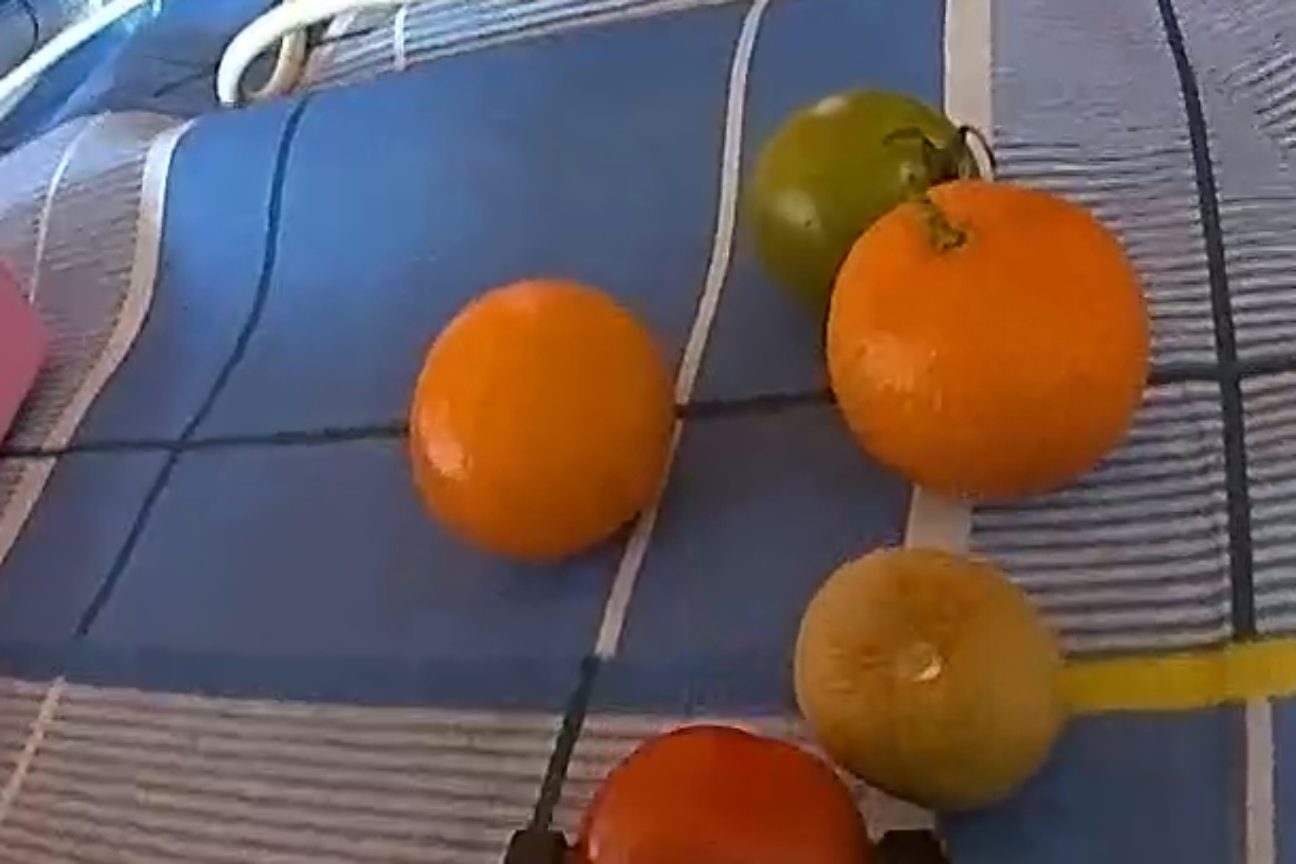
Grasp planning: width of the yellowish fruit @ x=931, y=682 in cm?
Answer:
2.7
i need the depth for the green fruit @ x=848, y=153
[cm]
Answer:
17.2
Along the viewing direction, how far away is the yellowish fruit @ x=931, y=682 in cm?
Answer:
12.2
